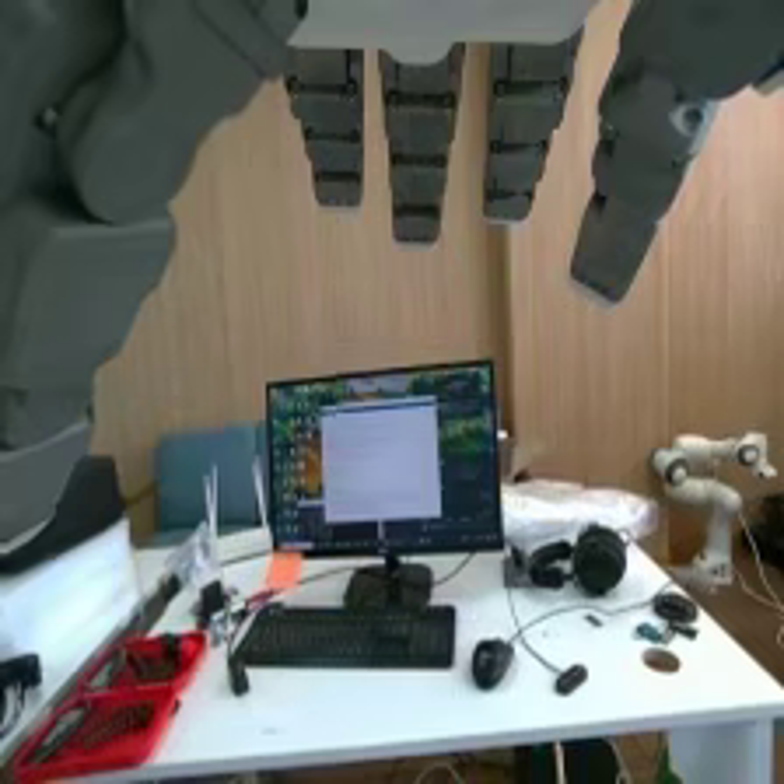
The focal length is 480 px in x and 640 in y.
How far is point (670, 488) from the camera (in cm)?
244.6
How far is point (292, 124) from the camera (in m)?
2.669
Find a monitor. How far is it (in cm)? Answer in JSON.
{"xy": [390, 463], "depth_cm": 109.7}
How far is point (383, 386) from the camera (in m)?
1.102
